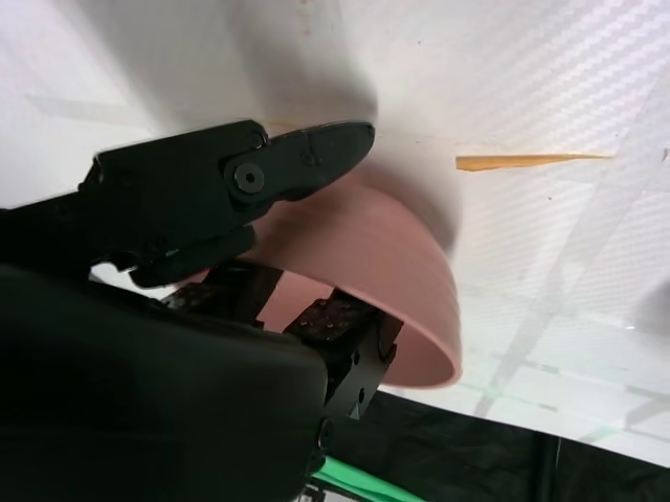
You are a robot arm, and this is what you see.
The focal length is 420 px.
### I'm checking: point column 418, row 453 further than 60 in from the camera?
No

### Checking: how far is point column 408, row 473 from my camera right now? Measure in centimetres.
63.1 cm

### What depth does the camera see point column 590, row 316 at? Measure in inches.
7.9 in

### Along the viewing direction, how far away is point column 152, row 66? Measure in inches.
5.9 in

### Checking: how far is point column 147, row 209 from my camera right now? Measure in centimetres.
7.6 cm

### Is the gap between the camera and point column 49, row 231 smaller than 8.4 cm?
Yes

